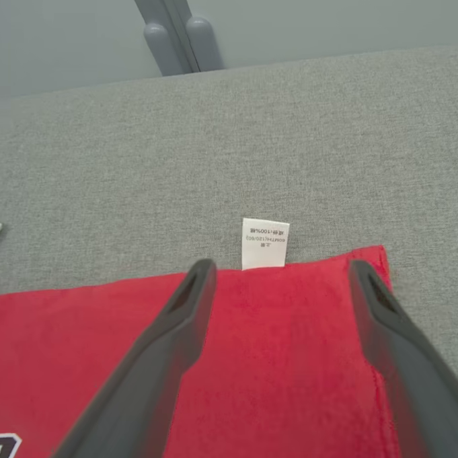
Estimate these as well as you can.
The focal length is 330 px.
- Let's figure out how wide the white label located at (265, 243) is.
- About 0.027 meters.
- What depth would a depth sensor at the camera report for the white label located at (265, 243)?
- About 0.194 meters.
